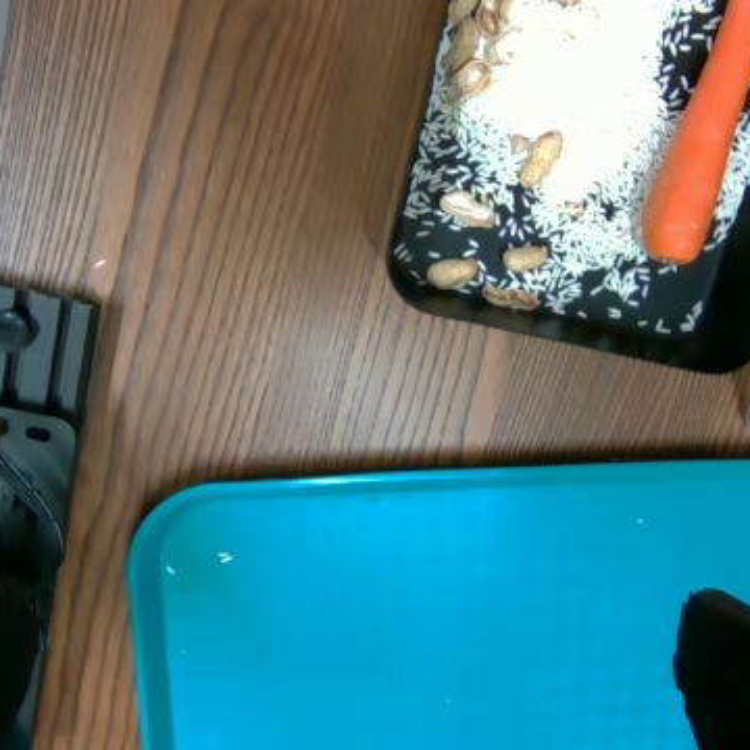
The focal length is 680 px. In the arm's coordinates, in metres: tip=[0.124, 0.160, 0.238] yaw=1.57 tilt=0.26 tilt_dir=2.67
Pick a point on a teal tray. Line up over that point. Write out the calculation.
Teal tray: at (409, 611)
Spot straight below the gripper: (298, 332)
Offset right in the image ≈ 0.059 m
Offset up in the image ≈ -0.158 m
Image right, in the arm's axes = (cos(yaw), sin(yaw)) = (cos(1.57), sin(1.57)) = (0.001, 1.000)
Image up, in the arm's axes = (-sin(yaw), cos(yaw)) = (-1.000, 0.001)
Move = offset right × image right + offset up × image up = 0.059 × (0.001, 1.000) + (-0.158) × (-1.000, 0.001) = (0.158, 0.059) m
New position = tip + move = (0.124, 0.160) + (0.158, 0.059) = (0.282, 0.219) m
Distance to move = √(0.158² + 0.059²) = 0.169 m
Lined up before moving (within 0.02 m)? 0.169 ≥ 0.02, so no
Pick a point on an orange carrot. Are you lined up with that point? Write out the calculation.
Orange carrot: at (682, 201)
Spot straight below the gripper: (298, 332)
Offset right in the image ≈ 0.176 m
Offset up in the image ≈ 0.064 m
Image right, in the arm's axes = (cos(yaw), sin(yaw)) = (cos(1.57), sin(1.57)) = (0.001, 1.000)
Image up, in the arm's axes = (-sin(yaw), cos(yaw)) = (-1.000, 0.001)
Move = offset right × image right + offset up × image up = 0.176 × (0.001, 1.000) + 0.064 × (-1.000, 0.001) = (-0.064, 0.176) m
New position = tip + move = (0.124, 0.160) + (-0.064, 0.176) = (0.060, 0.336) m
Distance to move = √((-0.064)² + 0.176²) = 0.187 m
Lined up (within 0.02 m)? 0.187 ≥ 0.02, so no
